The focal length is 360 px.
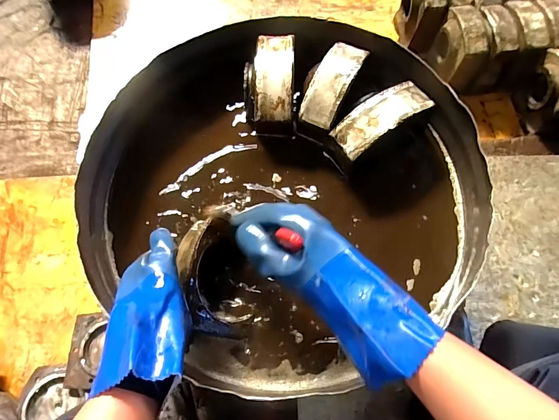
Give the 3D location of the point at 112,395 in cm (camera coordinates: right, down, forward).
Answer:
(-14.5, 16.1, 31.4)

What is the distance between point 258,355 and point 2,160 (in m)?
0.968

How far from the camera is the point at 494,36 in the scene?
0.900 meters

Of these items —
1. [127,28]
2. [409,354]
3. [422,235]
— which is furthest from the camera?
[127,28]

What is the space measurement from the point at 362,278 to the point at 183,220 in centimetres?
32.9

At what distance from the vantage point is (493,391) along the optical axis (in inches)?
10.84

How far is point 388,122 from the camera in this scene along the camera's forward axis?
1.754 feet

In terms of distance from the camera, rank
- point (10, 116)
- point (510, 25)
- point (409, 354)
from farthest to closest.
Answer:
1. point (10, 116)
2. point (510, 25)
3. point (409, 354)

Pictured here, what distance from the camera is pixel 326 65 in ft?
1.903

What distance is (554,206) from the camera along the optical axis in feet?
2.831

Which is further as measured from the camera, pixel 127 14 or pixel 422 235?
pixel 127 14

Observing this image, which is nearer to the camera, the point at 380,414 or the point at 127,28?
the point at 380,414

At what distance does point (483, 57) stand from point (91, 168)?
93.3cm

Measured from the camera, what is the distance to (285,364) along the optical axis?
500mm

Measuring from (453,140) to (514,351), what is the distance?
1.056 feet

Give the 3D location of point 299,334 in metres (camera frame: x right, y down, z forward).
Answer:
(0.028, 0.176, 0.513)

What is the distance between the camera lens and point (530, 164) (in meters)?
0.895

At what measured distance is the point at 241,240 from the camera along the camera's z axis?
39.3 centimetres

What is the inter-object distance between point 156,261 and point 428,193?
0.426 metres

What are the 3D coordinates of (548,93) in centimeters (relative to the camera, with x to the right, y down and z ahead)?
(64.4, -27.8, 86.9)

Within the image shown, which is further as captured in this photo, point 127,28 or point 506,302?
point 127,28

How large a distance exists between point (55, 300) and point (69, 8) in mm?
983

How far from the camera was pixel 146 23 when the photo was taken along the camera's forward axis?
1.212 meters
